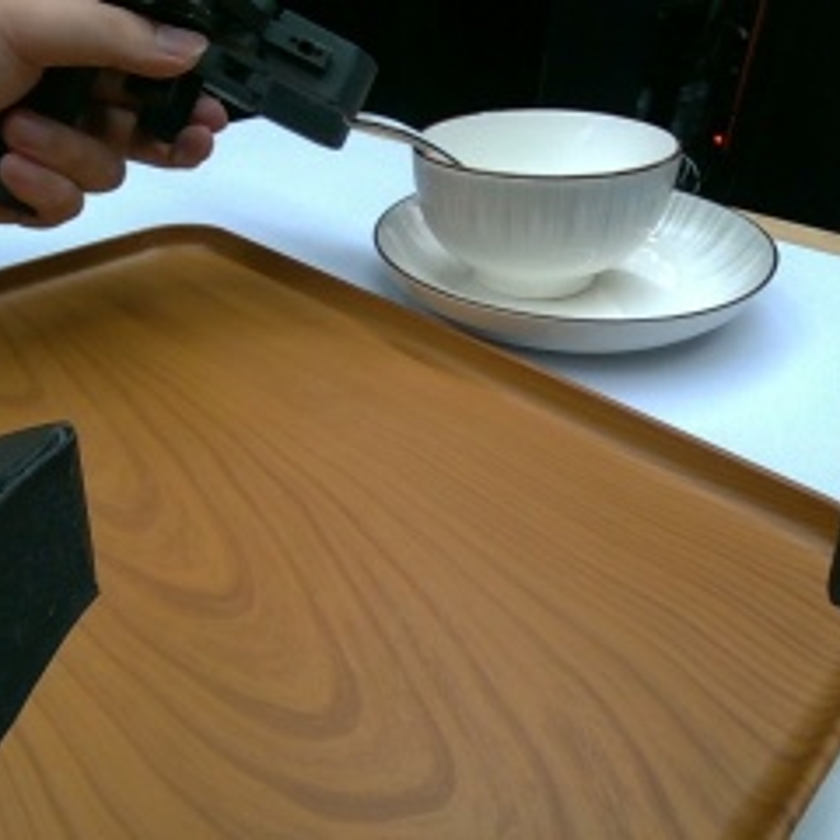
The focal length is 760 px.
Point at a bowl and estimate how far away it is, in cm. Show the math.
Location: (544, 208)
Edge pixels: (421, 203), (666, 203)
Span in the image = 666 − 421 = 245 px
Real span ≈ 10.7 cm
Distance = focal length × real span / span in the image = 760 × 10.7 / 245 = 33.2 cm
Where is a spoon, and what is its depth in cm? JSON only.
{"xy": [425, 148], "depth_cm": 34.9}
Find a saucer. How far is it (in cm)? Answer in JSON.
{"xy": [698, 271], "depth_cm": 37.3}
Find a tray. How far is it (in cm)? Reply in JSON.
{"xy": [460, 621], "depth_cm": 21.4}
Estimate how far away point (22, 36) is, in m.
0.27
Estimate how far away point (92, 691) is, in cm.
19.5
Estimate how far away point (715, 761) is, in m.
0.18
